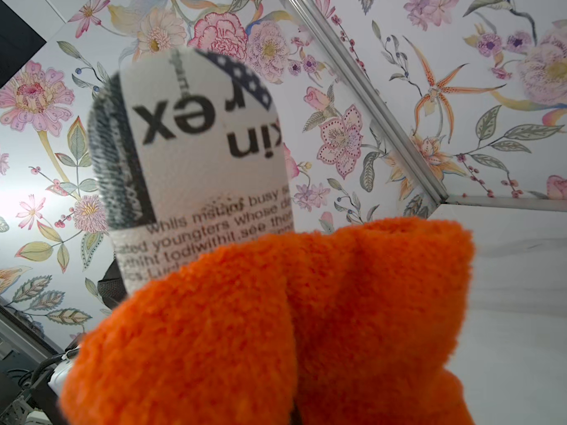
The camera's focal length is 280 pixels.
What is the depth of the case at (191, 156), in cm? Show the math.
Real span ≈ 5.6 cm
Edge pixels: (98, 186), (281, 129)
Span in pixels = sqrt((281 - 98)^2 + (186 - 129)^2) = 192 px
Depth = focal length * real span / span in pixels = 280 * 5.6 / 192 = 8.2 cm
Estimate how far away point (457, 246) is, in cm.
7.9
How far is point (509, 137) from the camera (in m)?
0.541
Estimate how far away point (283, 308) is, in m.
0.070
